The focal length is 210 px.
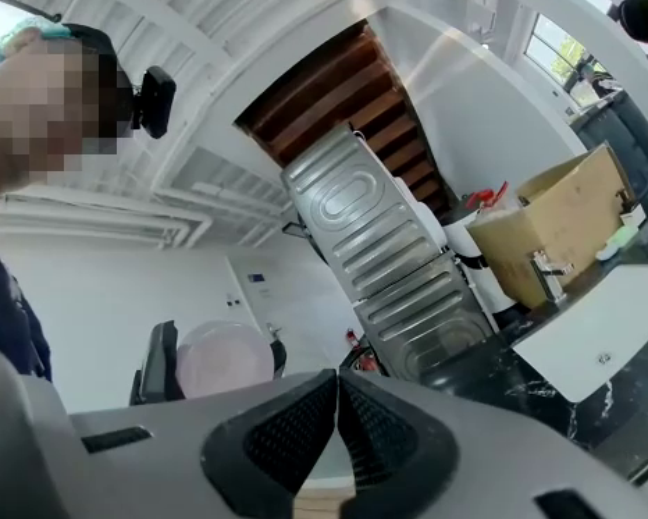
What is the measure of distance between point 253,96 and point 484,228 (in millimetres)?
1596

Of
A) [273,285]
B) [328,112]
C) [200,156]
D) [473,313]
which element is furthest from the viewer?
[273,285]

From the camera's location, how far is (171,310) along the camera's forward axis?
5.107 feet

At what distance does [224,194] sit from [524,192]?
2271 millimetres

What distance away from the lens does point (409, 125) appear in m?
1.641

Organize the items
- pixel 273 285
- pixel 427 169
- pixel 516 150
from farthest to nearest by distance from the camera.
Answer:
1. pixel 273 285
2. pixel 427 169
3. pixel 516 150

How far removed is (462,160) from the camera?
1584 mm

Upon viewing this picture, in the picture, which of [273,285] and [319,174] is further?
[273,285]

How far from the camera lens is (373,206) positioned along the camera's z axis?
3.033ft

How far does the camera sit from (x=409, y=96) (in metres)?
1.433

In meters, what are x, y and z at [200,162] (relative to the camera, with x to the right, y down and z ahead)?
(-1.135, -0.885, 1.693)

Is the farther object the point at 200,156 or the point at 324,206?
the point at 200,156

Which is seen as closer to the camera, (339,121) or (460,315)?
(460,315)

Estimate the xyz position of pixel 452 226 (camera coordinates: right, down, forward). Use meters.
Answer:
(0.899, -0.237, 1.308)

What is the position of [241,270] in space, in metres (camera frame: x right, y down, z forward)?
(-1.051, 0.140, 2.588)

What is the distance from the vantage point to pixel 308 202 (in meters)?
1.052

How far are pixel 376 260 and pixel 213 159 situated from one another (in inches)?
70.12

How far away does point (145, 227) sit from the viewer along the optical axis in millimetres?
1646

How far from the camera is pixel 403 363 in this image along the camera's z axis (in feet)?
2.816

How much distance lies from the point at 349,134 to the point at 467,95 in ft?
2.869

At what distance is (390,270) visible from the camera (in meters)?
0.890

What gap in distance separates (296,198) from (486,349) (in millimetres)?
1033

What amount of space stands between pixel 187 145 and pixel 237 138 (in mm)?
373
